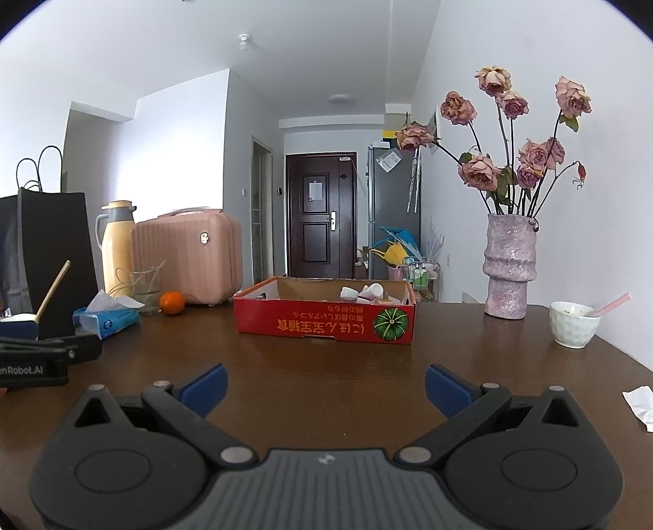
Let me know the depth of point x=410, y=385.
It's roughly 36.3 cm from the lens.
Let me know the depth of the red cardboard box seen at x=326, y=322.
It's roughly 51.0 cm from the lens.
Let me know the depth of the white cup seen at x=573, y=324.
It's roughly 40.5 cm from the lens.
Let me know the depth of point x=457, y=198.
It's roughly 167.0 cm from the lens.
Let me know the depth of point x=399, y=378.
It's roughly 38.4 cm from the lens.
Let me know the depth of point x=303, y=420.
It's roughly 29.8 cm from the lens.
